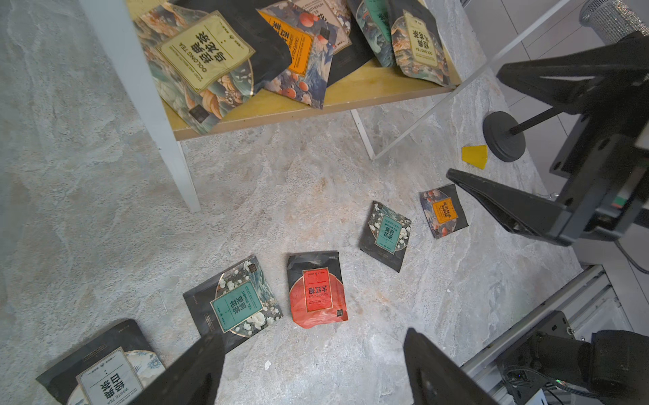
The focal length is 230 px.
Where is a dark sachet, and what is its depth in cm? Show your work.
Location: (386, 228)
Opposite edges: (377, 259), (396, 212)
Span in pixels = √((396 − 377)² + (259 − 212)²) = 51 px
Physical span ≈ 7.8 cm
Distance from the camera = focal length × physical span ÷ span in pixels = 230 × 7.8 ÷ 51 = 35.2 cm
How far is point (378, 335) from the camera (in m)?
0.317
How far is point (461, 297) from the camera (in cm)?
37.7
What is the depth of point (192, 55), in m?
0.142
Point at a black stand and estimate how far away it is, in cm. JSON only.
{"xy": [501, 128], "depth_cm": 48.9}
